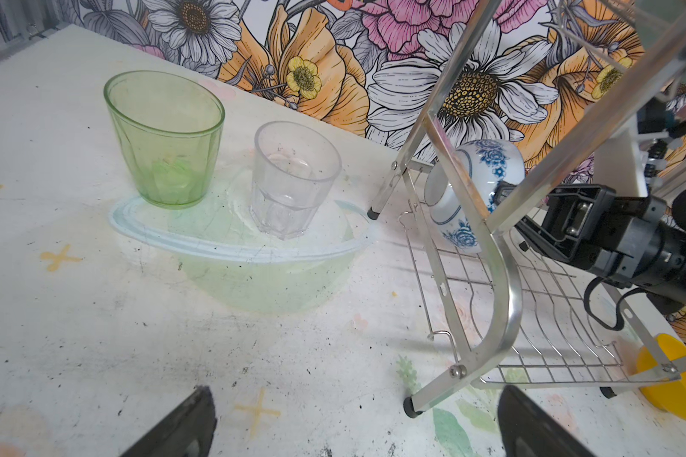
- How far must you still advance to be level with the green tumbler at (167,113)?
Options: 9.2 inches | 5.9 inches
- 9.2 inches
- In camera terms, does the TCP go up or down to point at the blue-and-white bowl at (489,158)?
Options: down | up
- up
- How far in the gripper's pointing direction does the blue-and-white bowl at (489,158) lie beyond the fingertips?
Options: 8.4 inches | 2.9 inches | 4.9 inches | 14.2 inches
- 8.4 inches
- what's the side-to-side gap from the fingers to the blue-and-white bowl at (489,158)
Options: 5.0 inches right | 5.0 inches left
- 5.0 inches right
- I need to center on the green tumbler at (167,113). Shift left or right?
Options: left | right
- left
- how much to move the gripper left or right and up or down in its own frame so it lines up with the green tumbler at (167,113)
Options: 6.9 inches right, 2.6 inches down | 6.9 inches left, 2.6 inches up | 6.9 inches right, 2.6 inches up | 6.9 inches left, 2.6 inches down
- 6.9 inches left, 2.6 inches up
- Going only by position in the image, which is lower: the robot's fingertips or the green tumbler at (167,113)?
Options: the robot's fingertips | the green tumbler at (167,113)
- the robot's fingertips
